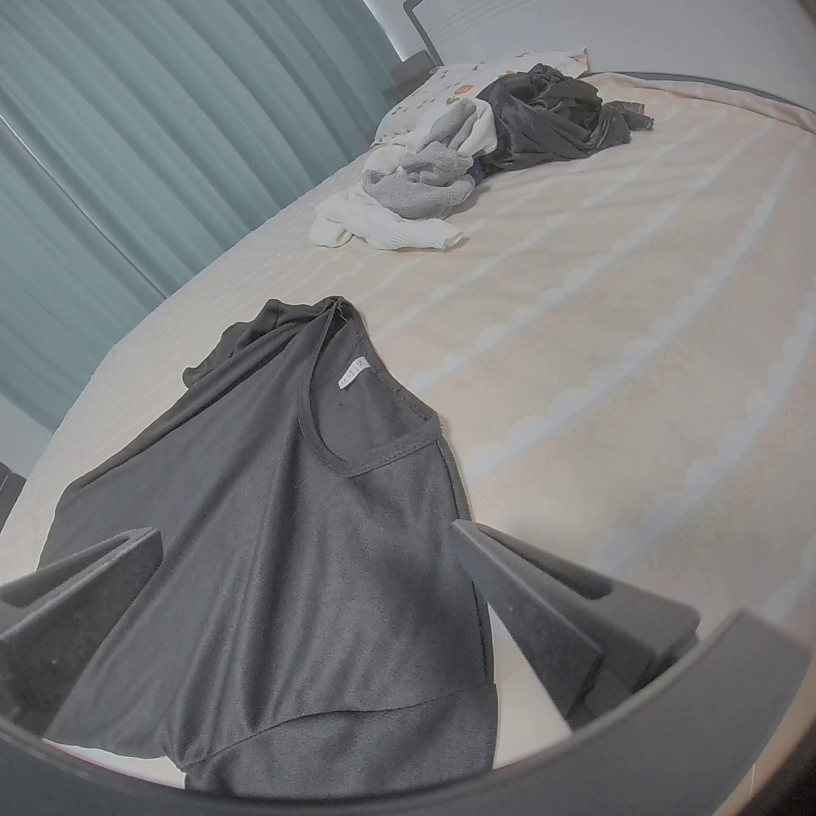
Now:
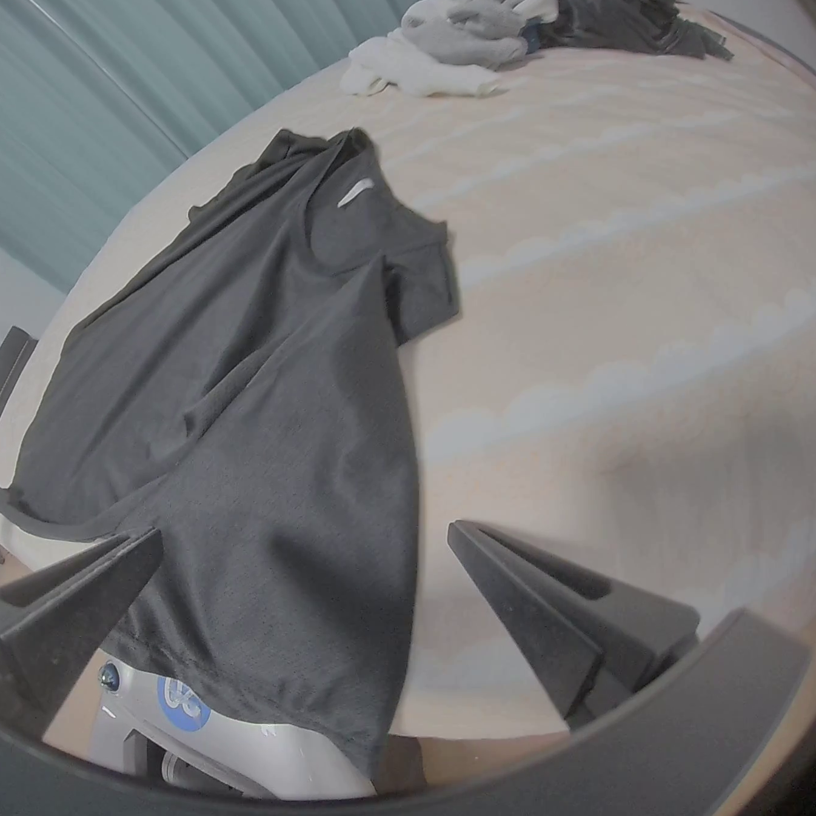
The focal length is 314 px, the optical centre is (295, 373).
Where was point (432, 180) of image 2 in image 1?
[424, 357]
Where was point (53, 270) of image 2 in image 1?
[35, 404]
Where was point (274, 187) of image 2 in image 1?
[268, 356]
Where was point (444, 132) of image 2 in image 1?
[421, 297]
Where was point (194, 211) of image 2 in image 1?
[188, 373]
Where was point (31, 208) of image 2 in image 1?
[14, 341]
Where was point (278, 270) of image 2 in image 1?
[294, 459]
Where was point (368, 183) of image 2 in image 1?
[365, 363]
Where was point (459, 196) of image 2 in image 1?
[453, 377]
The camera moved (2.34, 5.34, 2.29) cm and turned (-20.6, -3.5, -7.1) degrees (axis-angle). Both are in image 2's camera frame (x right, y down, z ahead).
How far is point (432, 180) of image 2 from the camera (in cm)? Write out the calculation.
Match in image 1: (424, 357)
Lens distortion: too large to triangulate
Depth by eye ≈ 18.2 cm
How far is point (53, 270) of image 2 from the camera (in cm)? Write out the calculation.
Match in image 1: (35, 404)
Lens distortion: too large to triangulate
Depth by eye ≈ 202.2 cm
